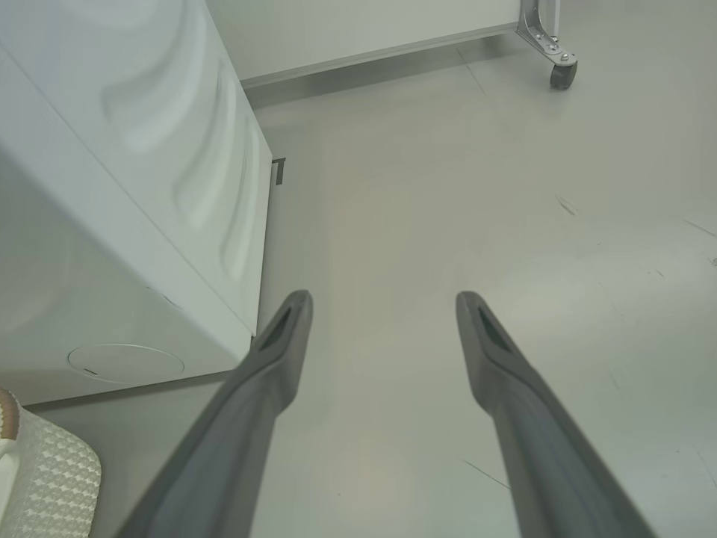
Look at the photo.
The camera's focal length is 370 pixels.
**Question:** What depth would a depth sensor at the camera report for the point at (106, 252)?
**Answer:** About 281 mm

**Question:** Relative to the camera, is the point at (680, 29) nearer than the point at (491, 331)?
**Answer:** No

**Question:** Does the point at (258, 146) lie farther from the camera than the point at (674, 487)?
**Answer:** Yes

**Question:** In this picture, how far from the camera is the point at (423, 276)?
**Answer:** About 545 mm

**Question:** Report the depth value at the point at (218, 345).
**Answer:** About 408 mm

